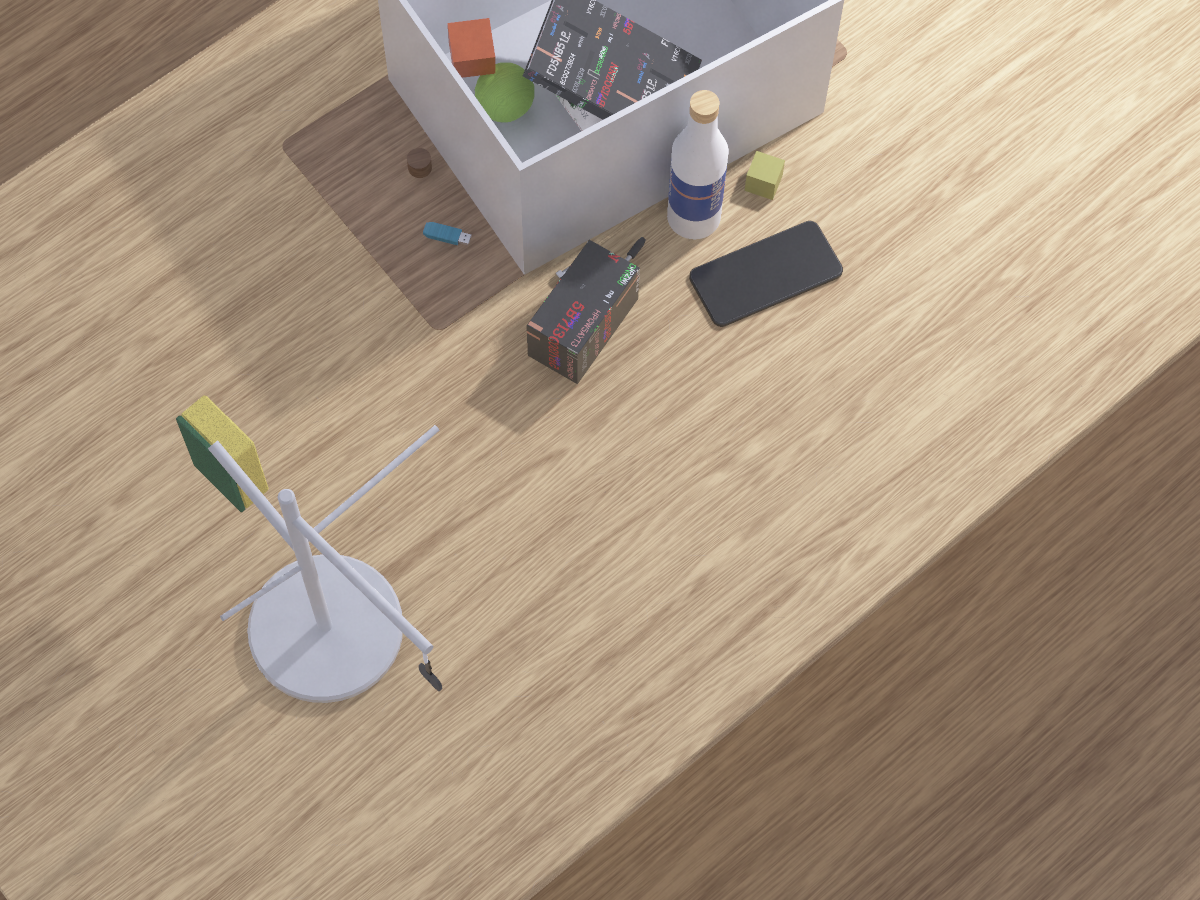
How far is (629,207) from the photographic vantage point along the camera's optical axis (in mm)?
2491

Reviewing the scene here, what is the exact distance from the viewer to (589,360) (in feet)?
7.94

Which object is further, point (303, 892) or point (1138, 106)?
point (1138, 106)

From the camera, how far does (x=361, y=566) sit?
232.6 cm

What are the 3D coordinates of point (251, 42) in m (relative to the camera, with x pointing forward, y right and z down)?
(2.605, -0.403, -0.471)

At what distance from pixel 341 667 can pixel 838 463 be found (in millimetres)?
567

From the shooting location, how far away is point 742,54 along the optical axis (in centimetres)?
234.5

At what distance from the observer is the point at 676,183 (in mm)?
2417

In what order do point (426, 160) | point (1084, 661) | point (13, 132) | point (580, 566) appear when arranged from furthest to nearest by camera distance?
point (13, 132) → point (1084, 661) → point (426, 160) → point (580, 566)

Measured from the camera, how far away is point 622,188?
2443mm

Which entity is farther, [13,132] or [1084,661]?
[13,132]

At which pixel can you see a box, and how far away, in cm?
[583,311], 238.4 cm

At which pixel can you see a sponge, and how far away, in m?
[219,428], 2.143 m

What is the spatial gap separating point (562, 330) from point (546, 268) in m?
0.14

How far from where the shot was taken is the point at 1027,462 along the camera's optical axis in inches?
94.37

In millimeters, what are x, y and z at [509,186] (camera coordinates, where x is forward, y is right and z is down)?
(2348, -94, -275)

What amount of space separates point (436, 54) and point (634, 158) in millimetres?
238

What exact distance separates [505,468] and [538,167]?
0.32 meters

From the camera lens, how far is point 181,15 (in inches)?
134.74
